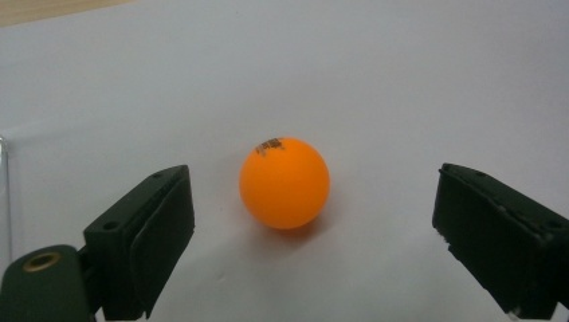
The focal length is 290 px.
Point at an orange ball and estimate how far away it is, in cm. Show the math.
Position in the image: (285, 183)
Edge pixels: (252, 151), (317, 215)
Size in pixels = sqrt((317 - 252)^2 + (215 - 151)^2) = 91 px
True size: about 3.8 cm
Distance = focal length * true size / size in pixels = 290 * 3.8 / 91 = 12.1 cm
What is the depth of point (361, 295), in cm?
12.6
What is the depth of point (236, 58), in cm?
20.5
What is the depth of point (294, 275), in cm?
12.9
